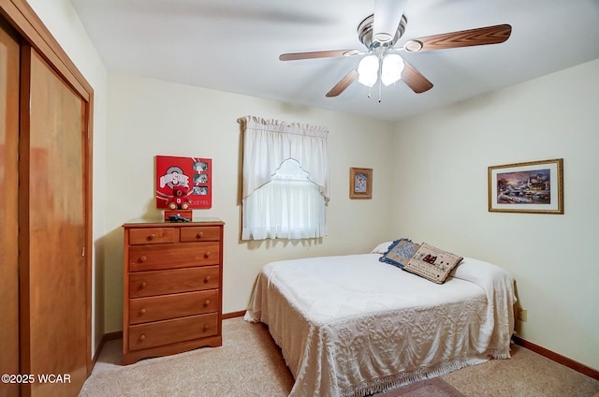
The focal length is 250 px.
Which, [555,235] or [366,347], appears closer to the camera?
[366,347]

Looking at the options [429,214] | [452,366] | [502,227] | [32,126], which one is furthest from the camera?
[429,214]

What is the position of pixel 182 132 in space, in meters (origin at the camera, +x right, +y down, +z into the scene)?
(-1.21, -0.68, 2.59)

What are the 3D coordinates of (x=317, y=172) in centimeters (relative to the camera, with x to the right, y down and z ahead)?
(23, -32, 314)

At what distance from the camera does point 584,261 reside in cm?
200

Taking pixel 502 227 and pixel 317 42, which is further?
pixel 502 227

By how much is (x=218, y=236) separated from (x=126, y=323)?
0.93 m

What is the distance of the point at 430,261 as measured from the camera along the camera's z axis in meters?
2.48

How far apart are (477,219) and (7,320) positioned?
139 inches

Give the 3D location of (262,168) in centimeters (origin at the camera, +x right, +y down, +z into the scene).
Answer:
(-42, -35, 286)

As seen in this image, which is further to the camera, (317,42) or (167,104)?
(167,104)

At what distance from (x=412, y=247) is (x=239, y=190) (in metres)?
2.04

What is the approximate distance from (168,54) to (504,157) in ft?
10.5

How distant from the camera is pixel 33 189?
1168 mm

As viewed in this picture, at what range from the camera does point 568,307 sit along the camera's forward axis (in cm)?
207

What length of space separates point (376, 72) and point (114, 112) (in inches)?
92.8

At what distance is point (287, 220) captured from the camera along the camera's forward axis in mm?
3029

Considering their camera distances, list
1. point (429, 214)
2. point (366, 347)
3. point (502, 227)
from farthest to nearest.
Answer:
point (429, 214) → point (502, 227) → point (366, 347)

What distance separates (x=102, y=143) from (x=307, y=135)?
6.75ft

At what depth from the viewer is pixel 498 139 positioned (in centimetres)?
252

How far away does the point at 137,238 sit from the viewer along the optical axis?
6.46ft

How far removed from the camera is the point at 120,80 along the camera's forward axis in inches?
93.0

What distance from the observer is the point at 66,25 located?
144 centimetres
